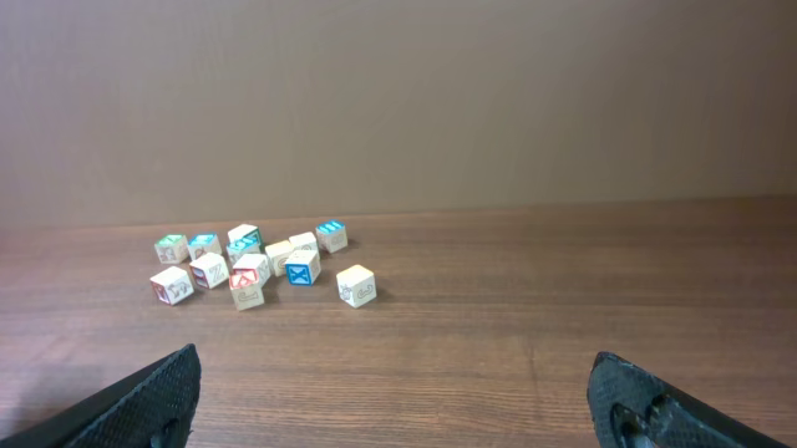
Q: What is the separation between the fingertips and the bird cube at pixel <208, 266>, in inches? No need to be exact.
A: 17
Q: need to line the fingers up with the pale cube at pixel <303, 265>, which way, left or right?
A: left
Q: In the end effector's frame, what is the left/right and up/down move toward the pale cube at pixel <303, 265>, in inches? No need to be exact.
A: left by 4 / down by 6
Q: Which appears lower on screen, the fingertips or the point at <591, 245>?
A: the fingertips
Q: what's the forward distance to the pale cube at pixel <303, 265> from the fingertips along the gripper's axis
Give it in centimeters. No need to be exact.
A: 32
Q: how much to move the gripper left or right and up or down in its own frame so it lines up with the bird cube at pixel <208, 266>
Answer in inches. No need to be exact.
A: left by 9 / down by 7
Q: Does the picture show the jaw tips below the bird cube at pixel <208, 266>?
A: yes
